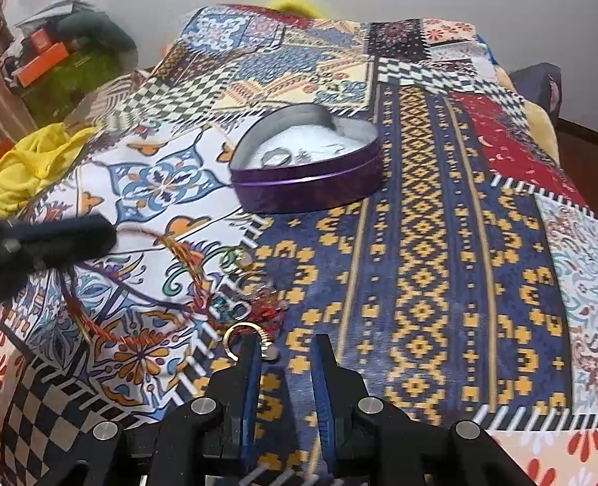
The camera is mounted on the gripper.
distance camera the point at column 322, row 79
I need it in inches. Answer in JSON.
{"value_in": 12.4}
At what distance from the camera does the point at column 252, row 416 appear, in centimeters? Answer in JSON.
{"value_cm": 7.4}
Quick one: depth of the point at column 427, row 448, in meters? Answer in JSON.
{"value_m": 0.061}
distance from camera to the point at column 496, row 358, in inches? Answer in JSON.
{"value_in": 4.6}
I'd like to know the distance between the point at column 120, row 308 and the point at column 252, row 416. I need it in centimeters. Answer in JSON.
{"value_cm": 12.7}
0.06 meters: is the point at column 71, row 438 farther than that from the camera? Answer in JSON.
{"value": true}
